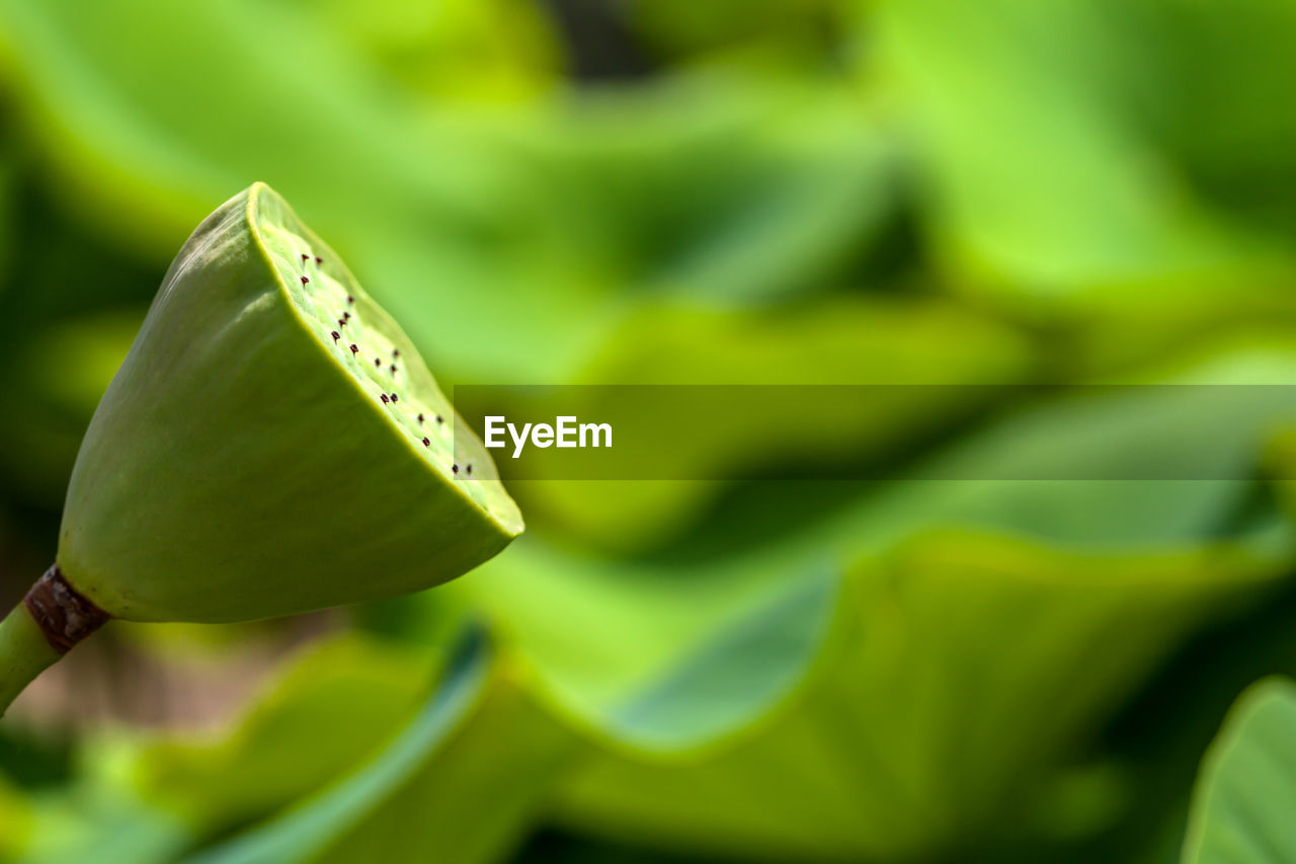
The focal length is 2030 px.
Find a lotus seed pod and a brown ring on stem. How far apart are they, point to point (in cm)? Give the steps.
Lotus seed pod: pixel (271, 445), depth ≈ 41.0 cm
Brown ring on stem: pixel (63, 611), depth ≈ 42.0 cm
Offset in the image plane ≈ 5.7 cm
Depth offset = 42.0 - 41.0 = 1.0 cm
Straight-line distance = √(offset in the image plane² + depth offset²) = √(5.7² + 1.0²) = 5.8 cm
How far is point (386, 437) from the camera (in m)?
0.40
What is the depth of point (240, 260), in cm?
40.8
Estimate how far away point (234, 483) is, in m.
0.41
